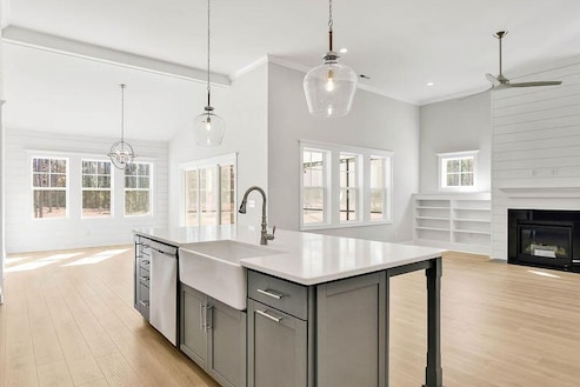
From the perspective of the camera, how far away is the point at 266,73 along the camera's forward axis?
5.80m

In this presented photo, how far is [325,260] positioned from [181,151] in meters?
7.53

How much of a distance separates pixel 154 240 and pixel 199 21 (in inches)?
119

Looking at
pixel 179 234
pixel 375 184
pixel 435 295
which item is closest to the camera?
pixel 435 295

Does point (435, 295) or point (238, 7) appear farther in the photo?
point (238, 7)

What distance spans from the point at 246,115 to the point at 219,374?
473cm

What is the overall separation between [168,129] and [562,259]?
833 centimetres

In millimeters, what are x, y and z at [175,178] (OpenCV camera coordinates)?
(-2987, -397, 9106)

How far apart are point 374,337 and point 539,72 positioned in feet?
22.1

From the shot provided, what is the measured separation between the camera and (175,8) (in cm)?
422

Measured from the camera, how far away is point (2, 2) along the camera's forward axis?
379 cm

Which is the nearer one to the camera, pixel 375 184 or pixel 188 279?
pixel 188 279

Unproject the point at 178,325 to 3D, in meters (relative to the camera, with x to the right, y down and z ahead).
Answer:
(-0.88, 1.03, 2.72)

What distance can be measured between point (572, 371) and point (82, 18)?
6.00 m

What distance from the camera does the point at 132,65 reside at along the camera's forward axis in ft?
18.1

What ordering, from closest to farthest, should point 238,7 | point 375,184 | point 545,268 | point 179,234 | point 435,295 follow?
point 435,295 → point 179,234 → point 238,7 → point 545,268 → point 375,184

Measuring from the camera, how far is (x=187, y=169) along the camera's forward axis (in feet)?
28.1

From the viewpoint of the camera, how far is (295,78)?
20.3ft

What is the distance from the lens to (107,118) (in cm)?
764

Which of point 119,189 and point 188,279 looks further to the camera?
point 119,189

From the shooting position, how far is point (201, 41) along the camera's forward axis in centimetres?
516

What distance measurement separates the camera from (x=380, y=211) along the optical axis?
7999mm

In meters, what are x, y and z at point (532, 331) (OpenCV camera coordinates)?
(2.21, 1.27, 3.45)
